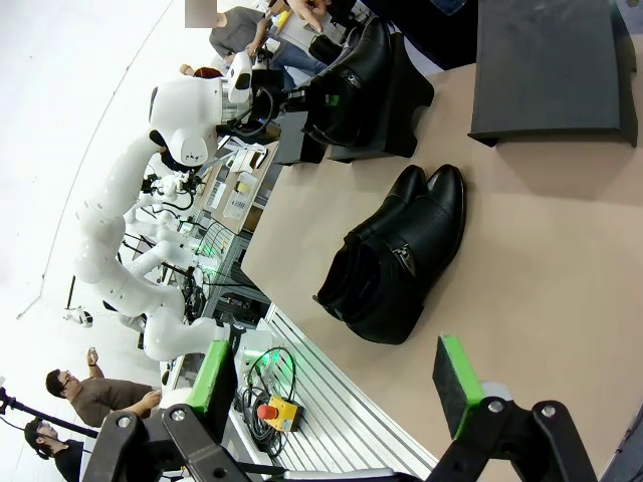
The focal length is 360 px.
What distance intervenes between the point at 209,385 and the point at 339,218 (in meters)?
0.693

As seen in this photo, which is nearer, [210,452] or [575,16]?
[210,452]

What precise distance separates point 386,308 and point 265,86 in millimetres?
423

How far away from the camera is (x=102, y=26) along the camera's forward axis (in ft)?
8.670

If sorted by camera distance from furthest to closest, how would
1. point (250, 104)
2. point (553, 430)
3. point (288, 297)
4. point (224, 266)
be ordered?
point (224, 266) → point (288, 297) → point (250, 104) → point (553, 430)

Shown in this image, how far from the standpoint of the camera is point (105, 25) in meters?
2.653

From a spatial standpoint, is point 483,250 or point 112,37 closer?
point 483,250

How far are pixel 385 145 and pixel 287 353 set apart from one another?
0.676 metres

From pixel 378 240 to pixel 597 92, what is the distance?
12.81 inches

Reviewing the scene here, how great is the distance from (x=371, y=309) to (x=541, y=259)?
21.8 centimetres

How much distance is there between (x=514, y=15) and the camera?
0.361 m

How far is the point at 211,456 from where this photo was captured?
0.078 m

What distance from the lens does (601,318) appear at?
272 millimetres

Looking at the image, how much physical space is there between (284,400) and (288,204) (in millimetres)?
565

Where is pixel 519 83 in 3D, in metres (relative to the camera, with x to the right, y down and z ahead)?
(0.241, -0.200, 0.366)

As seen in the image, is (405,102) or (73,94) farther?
(73,94)

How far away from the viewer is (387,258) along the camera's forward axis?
0.457 m

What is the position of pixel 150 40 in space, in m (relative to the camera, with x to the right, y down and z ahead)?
(-1.693, -2.043, 2.890)

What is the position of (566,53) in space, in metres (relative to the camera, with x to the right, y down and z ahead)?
(0.276, -0.220, 0.302)

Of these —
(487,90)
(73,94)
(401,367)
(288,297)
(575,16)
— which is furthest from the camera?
(73,94)

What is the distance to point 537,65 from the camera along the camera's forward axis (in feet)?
1.116

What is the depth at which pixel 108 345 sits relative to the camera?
3.186 m

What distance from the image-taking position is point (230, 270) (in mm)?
2028
